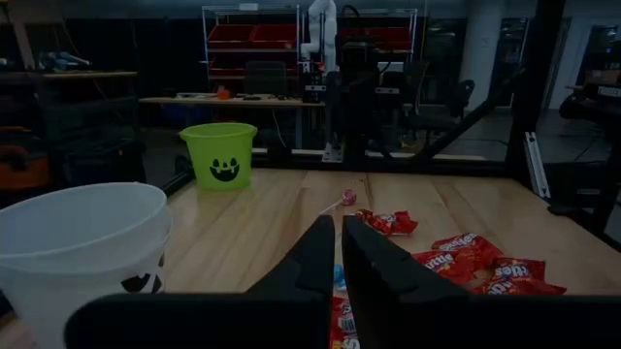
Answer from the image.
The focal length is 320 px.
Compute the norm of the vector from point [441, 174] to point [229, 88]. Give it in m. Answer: I'd say 3.088 m.
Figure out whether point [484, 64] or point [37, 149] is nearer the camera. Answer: Going with point [37, 149].
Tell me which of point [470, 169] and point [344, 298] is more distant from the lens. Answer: Looks like point [470, 169].
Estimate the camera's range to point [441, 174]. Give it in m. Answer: Depth: 0.730 m.
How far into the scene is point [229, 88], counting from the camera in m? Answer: I'd estimate 3.406 m.
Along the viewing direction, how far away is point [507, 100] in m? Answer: Estimated at 0.656 m.
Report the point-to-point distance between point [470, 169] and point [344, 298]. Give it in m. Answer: About 0.521 m.
